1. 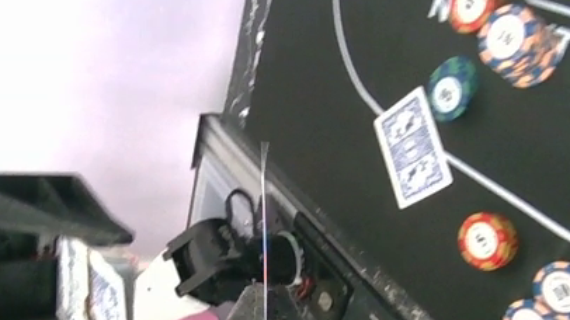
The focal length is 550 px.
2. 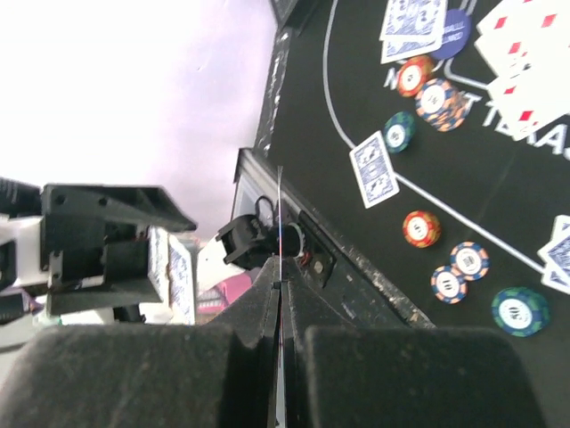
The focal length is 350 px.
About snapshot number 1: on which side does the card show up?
right
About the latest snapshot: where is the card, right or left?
right
